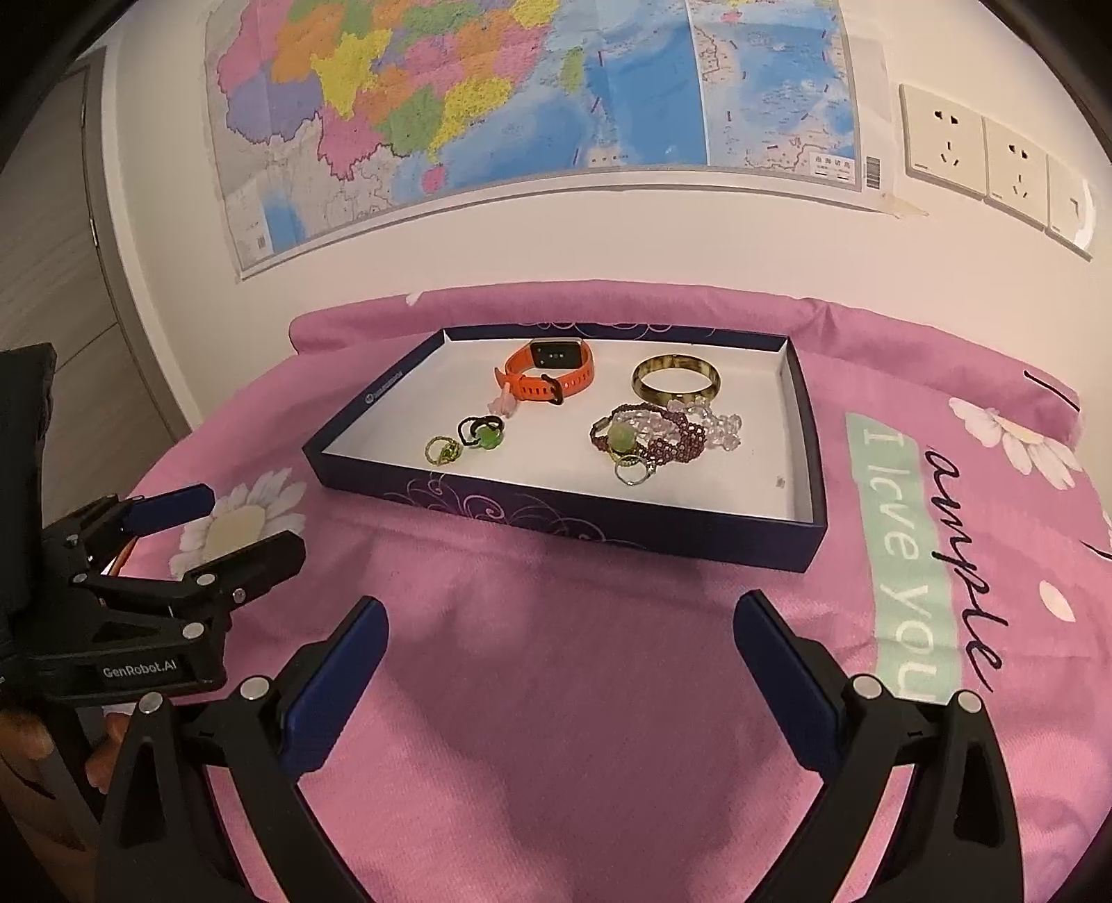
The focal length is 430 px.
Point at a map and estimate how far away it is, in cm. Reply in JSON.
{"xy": [303, 171], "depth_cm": 38.5}
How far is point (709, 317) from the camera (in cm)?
33.7
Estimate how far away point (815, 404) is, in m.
0.252
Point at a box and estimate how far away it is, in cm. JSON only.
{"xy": [755, 503], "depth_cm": 19.9}
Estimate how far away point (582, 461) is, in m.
0.241
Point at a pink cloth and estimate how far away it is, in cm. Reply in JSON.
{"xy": [561, 728], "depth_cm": 13.3}
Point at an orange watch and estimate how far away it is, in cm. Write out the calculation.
Position in the image: (550, 352)
Opposite edges: (495, 372), (593, 372)
Apparent span = 593 − 495 = 98 px
True span ≈ 7.2 cm
Distance from the camera = focal length × true span ÷ apparent span = 430 × 7.2 ÷ 98 = 31.6 cm
